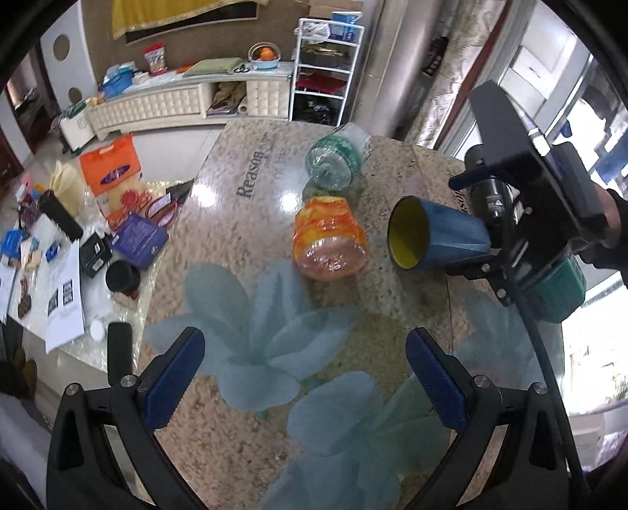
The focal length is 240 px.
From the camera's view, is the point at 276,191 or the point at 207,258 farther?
the point at 276,191

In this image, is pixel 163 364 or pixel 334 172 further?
pixel 334 172

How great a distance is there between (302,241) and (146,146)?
1.845 m

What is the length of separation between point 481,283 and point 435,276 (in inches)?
3.27

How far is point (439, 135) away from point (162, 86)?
1.880m

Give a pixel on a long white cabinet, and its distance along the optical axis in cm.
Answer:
[172,104], 122.7 cm

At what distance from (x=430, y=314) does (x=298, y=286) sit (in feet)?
0.479

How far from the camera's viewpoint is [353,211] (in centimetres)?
28.2

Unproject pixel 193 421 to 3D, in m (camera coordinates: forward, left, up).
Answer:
(0.163, 0.104, -0.144)

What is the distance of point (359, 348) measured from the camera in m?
0.212

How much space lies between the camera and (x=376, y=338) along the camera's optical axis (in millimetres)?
218

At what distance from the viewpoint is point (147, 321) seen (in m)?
0.196

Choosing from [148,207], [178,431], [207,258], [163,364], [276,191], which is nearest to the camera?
[163,364]

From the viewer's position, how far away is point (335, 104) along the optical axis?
1276mm

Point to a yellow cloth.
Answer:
[176, 15]

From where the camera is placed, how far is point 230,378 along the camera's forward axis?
18.7 cm

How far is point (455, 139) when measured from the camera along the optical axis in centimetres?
122.9

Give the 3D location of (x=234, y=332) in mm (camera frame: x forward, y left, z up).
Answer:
(206, 68, -65)

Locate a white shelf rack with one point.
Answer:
(323, 70)

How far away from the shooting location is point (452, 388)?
0.217 ft

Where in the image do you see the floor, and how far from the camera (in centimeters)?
(176,155), 130.8 centimeters
